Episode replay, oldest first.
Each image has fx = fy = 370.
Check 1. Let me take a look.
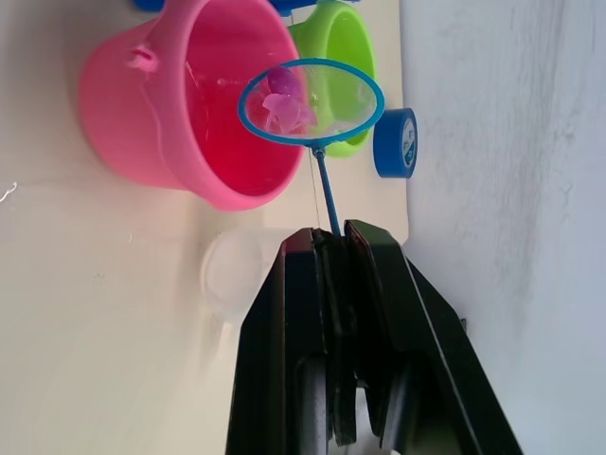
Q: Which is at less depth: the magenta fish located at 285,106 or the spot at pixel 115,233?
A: the magenta fish located at 285,106
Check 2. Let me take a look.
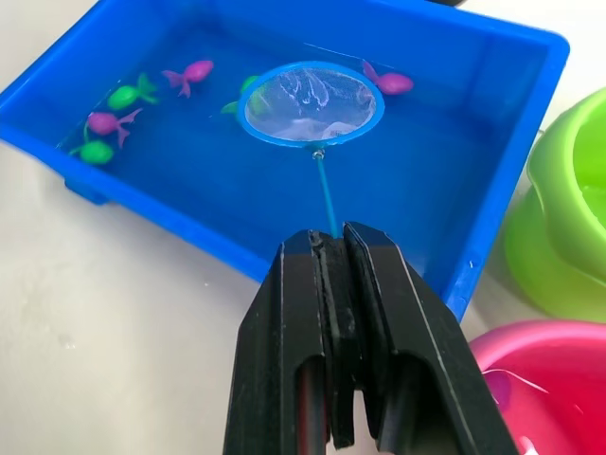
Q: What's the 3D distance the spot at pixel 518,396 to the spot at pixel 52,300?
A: 29.7 cm
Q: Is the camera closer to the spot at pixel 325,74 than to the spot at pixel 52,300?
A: yes
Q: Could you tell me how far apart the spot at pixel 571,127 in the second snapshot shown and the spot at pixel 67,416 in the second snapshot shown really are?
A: 31.3 cm
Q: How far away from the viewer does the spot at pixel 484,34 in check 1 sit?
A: 63.7 cm
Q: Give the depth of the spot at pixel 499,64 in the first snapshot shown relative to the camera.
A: 64.5 cm
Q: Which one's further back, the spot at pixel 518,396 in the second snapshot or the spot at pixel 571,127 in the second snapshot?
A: the spot at pixel 518,396 in the second snapshot
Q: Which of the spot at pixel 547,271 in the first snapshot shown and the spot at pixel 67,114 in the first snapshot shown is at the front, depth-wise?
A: the spot at pixel 67,114 in the first snapshot shown
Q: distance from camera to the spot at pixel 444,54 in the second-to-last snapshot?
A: 67.7 cm
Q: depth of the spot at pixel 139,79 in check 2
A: 28.8 cm
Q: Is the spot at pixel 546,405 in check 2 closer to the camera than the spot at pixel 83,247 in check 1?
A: yes
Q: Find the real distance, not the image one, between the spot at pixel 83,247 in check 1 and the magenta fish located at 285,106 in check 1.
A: 14.4 cm
